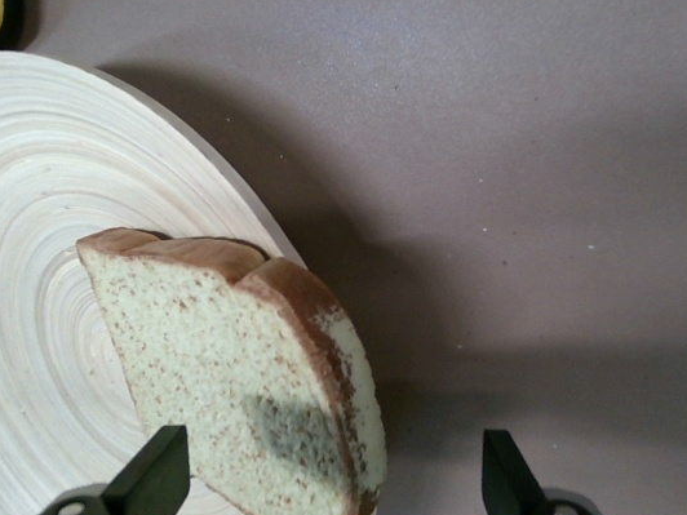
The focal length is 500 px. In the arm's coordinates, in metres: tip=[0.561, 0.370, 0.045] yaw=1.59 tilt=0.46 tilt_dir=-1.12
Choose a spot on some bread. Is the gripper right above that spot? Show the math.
Bread: pixel (234, 378)
Spot straight below the gripper: (339, 439)
Error right in the image ≈ -0.034 m
Error up in the image ≈ 0.020 m
Image right, in the arm's axes = (cos(yaw), sin(yaw)) = (cos(1.59), sin(1.59)) = (-0.019, 1.000)
Image up, in the arm's axes = (-sin(yaw), cos(yaw)) = (-1.000, -0.019)
Move = error right · image right + error up · image up = -0.034 · (-0.019, 1.000) + 0.020 · (-1.000, -0.019) = (-0.019, -0.034) m
Target = tip + move = (0.561, 0.370) + (-0.019, -0.034) = (0.542, 0.336) m
Distance to move = √((-0.019)² + (-0.034)²) = 0.039 m
Lined up (within 0.02 m)? 0.039 ≥ 0.02, so no
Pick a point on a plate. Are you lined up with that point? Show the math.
Plate: pixel (34, 270)
Spot straight below the gripper: (339, 439)
Error right in the image ≈ -0.186 m
Error up in the image ≈ 0.028 m
Image right, in the arm's axes = (cos(yaw), sin(yaw)) = (cos(1.59), sin(1.59)) = (-0.019, 1.000)
Image up, in the arm's axes = (-sin(yaw), cos(yaw)) = (-1.000, -0.019)
Move = error right · image right + error up · image up = -0.186 · (-0.019, 1.000) + 0.028 · (-1.000, -0.019) = (-0.024, -0.187) m
Target = tip + move = (0.561, 0.370) + (-0.024, -0.187) = (0.537, 0.183) m
Distance to move = √((-0.024)² + (-0.187)²) = 0.189 m
Lined up (within 0.02 m)? 0.189 ≥ 0.02, so no
